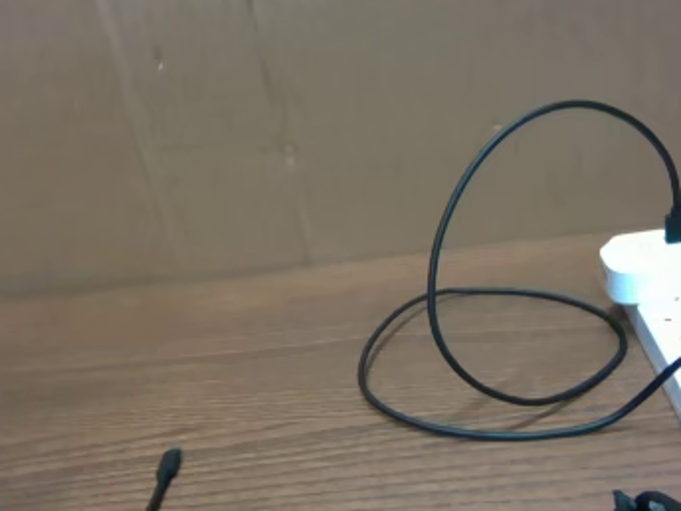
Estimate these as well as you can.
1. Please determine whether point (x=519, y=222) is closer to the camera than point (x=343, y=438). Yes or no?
no
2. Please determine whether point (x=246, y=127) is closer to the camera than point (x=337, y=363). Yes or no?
no
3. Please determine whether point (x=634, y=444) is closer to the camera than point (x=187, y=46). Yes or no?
yes
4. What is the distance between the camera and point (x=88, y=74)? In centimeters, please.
62.3
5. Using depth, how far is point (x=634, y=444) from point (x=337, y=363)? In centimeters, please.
20.9
